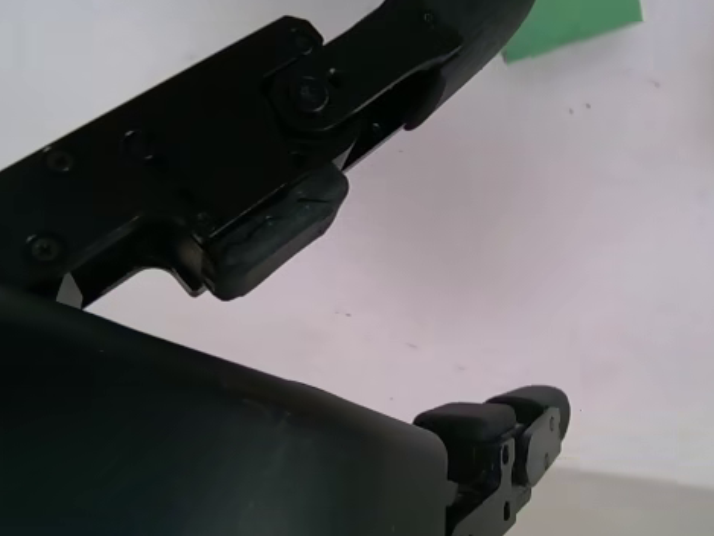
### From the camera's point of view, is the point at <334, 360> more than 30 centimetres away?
Yes.

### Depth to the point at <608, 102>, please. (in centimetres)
About 27.5 centimetres.

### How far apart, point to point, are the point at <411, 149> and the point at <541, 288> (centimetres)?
About 14.6 centimetres.

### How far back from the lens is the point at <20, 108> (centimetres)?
About 32.7 centimetres.

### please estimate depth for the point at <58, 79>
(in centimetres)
About 30.9 centimetres.

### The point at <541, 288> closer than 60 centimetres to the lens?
Yes.

